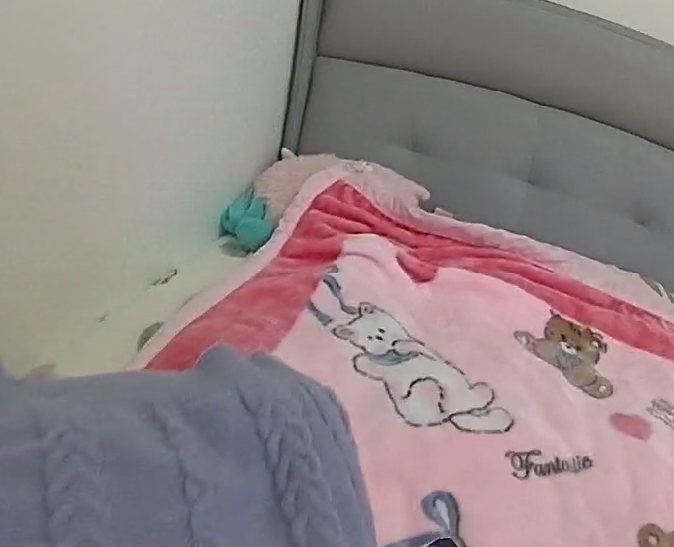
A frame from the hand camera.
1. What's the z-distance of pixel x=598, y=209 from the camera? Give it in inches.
Approximately 55.1 inches.
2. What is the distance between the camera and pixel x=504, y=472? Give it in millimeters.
Roughly 697 millimeters from the viewpoint.
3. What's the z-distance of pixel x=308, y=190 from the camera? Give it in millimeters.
1246 millimeters, roughly.
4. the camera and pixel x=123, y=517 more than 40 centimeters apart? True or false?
False
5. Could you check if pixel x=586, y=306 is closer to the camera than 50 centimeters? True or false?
False
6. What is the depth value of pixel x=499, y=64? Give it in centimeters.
Depth: 143.1 centimeters.
